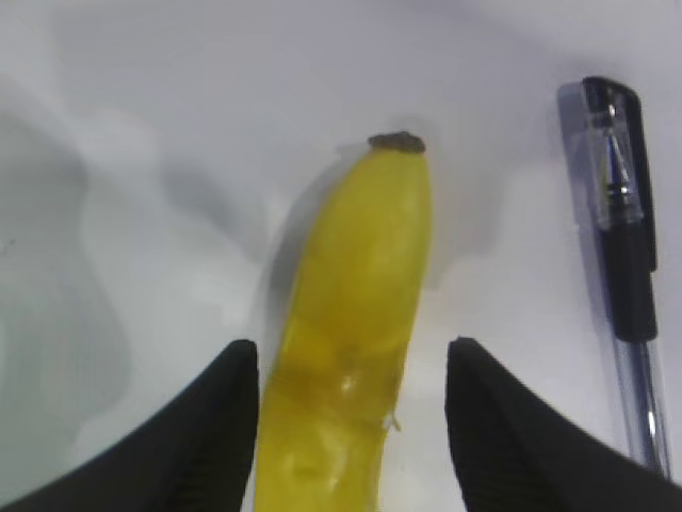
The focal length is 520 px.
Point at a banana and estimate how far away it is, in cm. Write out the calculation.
Pixel: (357, 321)
Edge pixels: (288, 317), (409, 339)
Size in pixels = sqrt((409 - 288)^2 + (339 - 317)^2) = 123 px
True size: about 3.1 cm
Depth = focal length * true size / size in pixels = 520 * 3.1 / 123 = 13.1 cm
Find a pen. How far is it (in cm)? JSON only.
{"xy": [623, 277], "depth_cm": 13.6}
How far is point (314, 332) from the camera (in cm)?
12.8
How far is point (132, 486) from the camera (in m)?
0.066
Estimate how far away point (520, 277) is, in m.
0.147
